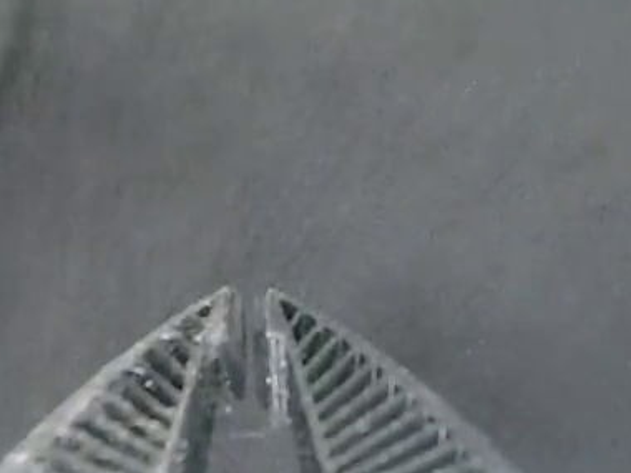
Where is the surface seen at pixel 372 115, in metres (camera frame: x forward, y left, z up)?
(0.229, -0.018, 0.037)

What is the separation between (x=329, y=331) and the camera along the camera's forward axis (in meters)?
0.119

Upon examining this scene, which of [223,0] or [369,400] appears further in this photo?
[223,0]

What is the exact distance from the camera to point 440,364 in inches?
8.81

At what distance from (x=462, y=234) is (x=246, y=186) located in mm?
68

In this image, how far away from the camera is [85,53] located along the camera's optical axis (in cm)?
21.0

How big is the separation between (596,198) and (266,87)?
0.113 metres

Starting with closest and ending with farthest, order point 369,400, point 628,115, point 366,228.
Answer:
point 369,400 → point 366,228 → point 628,115

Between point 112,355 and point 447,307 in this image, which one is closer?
point 112,355

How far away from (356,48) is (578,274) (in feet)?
0.327

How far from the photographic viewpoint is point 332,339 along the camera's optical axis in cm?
11.7

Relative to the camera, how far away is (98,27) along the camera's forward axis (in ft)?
0.694

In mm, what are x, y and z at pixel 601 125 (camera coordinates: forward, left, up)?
(250, -95, 37)

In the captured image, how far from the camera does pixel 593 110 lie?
250 millimetres

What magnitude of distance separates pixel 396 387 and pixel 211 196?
12.0 cm

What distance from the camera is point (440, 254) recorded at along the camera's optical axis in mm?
229

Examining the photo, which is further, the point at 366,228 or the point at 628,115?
the point at 628,115

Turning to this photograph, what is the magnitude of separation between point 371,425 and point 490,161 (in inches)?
6.07

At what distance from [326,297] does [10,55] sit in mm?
110

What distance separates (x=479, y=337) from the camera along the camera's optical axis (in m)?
0.228

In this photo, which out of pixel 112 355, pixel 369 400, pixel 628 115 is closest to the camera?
pixel 369 400

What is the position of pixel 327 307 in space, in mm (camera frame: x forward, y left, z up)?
(217, -4, -21)

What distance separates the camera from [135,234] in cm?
20.6
